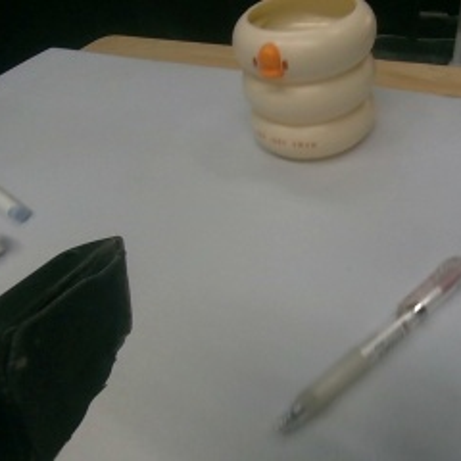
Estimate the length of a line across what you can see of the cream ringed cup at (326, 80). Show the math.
True size ≈ 9.5 cm
Endpoints: (242, 80), (373, 80)
Apparent size = 373 - 242 = 131 px
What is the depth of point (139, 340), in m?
0.239
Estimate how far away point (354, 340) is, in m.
0.222
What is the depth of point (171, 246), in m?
0.287
